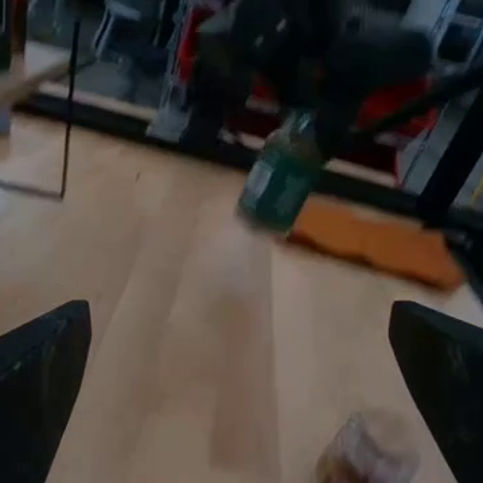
end effector to the green-lidded jar at (288,166) axial (millimetres): 256
the green-lidded jar at (288,166) lateral position vs fingertips (millimetres; count right as positive): 57
